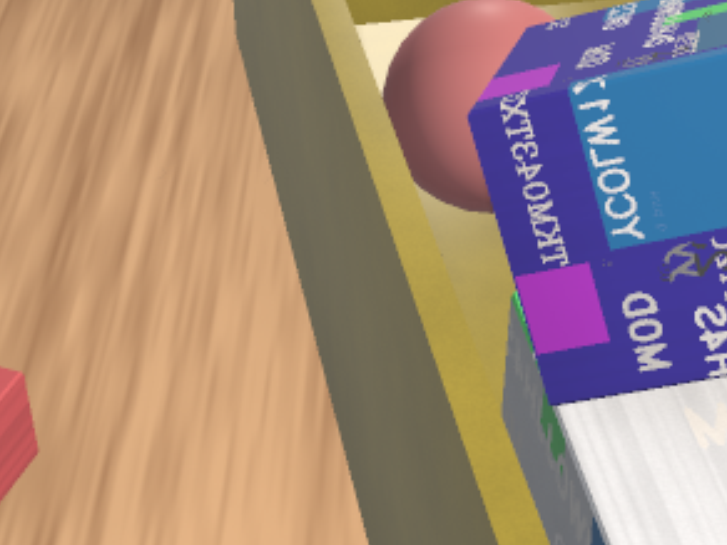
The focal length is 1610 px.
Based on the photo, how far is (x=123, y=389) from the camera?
44.5 centimetres

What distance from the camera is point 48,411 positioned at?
1.439ft

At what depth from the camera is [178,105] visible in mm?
553

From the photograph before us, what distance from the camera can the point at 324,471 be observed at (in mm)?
419

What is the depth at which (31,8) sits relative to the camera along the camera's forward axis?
0.60 m
